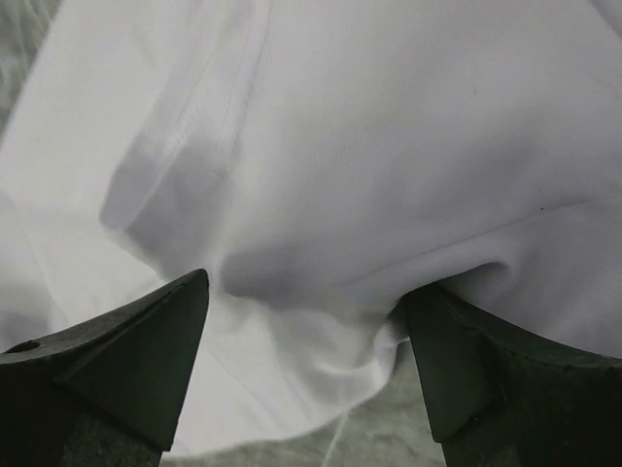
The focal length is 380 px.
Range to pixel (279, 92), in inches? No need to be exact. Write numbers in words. five inches
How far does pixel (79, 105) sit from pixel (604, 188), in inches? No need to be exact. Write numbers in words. nine inches
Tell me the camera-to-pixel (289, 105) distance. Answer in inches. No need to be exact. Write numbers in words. five inches
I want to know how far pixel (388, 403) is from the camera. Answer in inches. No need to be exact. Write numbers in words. seven inches
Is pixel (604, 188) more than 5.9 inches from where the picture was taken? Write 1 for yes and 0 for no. 0
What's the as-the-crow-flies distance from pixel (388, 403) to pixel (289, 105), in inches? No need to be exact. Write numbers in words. six inches
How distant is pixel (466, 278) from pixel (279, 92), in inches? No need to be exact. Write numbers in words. four inches
